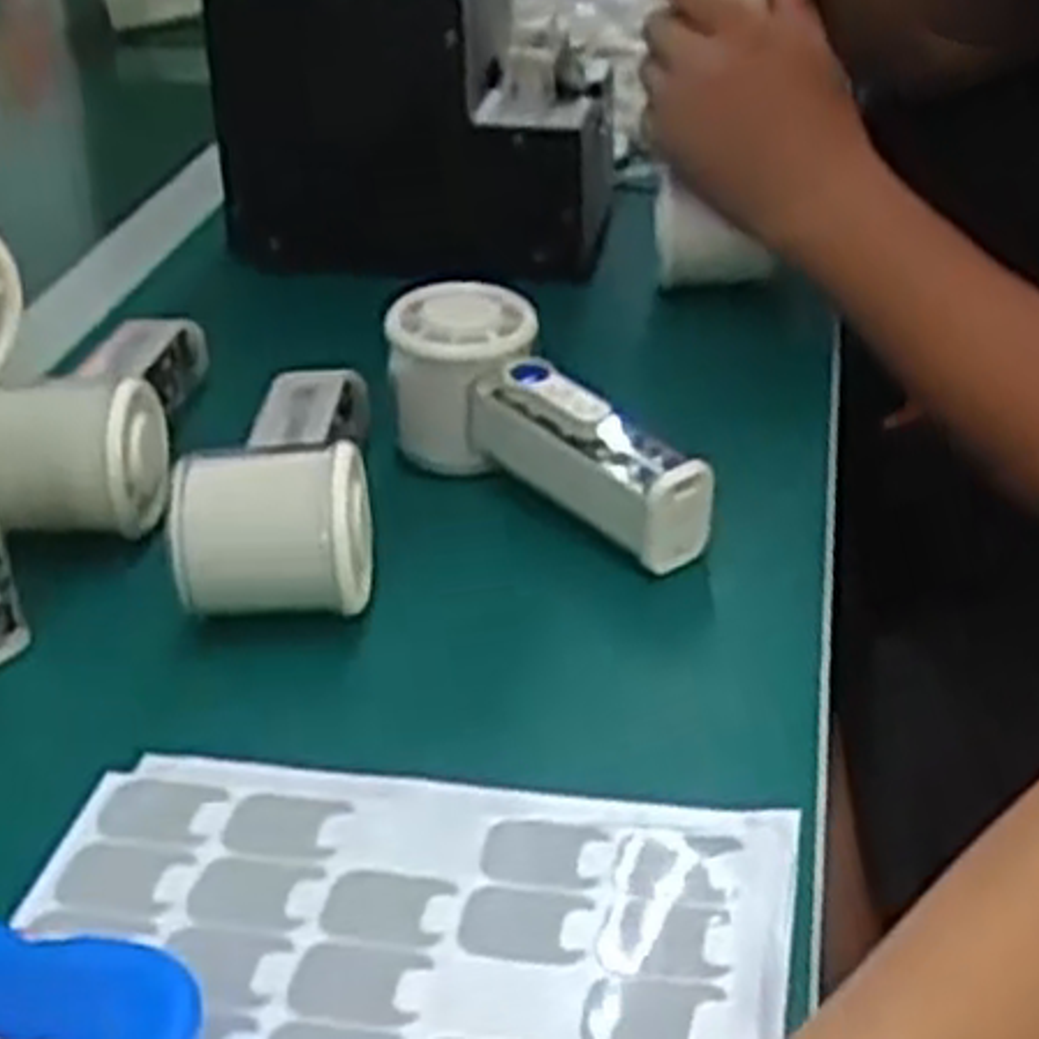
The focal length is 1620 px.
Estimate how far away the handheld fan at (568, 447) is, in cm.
60.5
